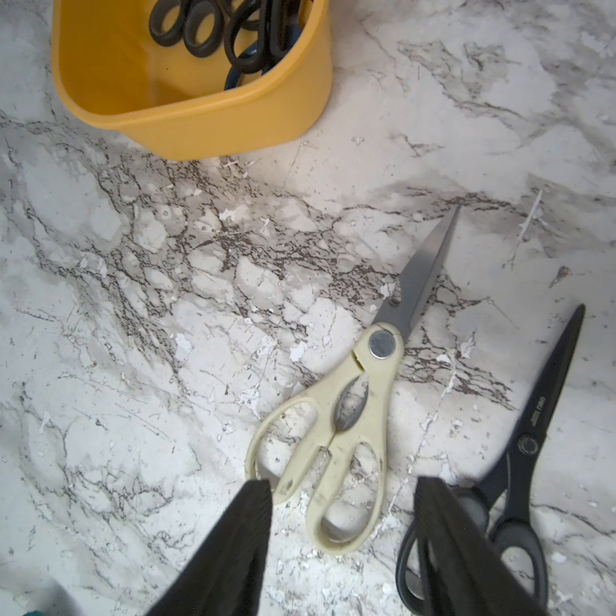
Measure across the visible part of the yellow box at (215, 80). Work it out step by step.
True size: about 15.2 cm
Opposite edges: (54, 80), (331, 80)
Size in the image = 331 - 54 = 277 px
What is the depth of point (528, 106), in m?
0.198
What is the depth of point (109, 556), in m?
0.223
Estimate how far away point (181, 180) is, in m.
0.241
